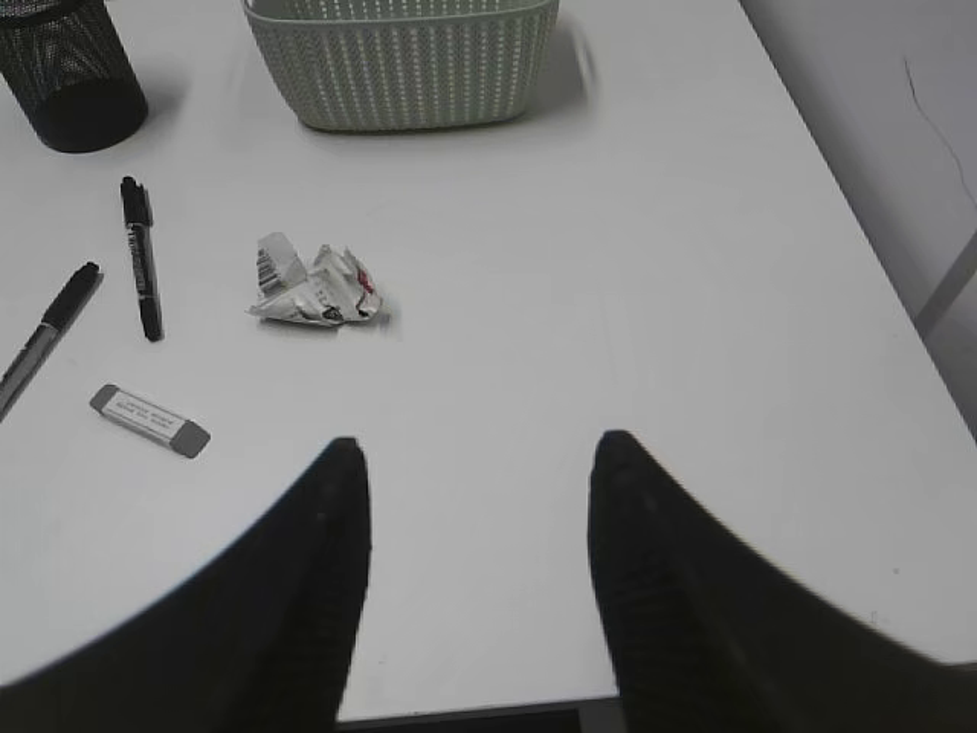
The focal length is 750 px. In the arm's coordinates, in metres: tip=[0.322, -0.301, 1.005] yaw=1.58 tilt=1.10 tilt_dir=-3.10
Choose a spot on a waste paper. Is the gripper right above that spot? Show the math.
Waste paper: pixel (316, 287)
Spot straight below the gripper: below the image
Error right in the image: about -0.098 m
Error up in the image: about 0.221 m
Image right, in the arm's axes = (cos(yaw), sin(yaw)) = (cos(1.58), sin(1.58)) = (-0.009, 1.000)
Image up, in the arm's axes = (-sin(yaw), cos(yaw)) = (-1.000, -0.009)
Move = error right * image right + error up * image up = -0.098 * (-0.009, 1.000) + 0.221 * (-1.000, -0.009) = (-0.220, -0.100) m
Goal = tip + move = (0.322, -0.301) + (-0.220, -0.100) = (0.102, -0.401) m
Length of the move = sqrt((-0.220)^2 + (-0.100)^2) = 0.242 m
Lined up (within 0.02 m)? 0.242 >= 0.02, so no
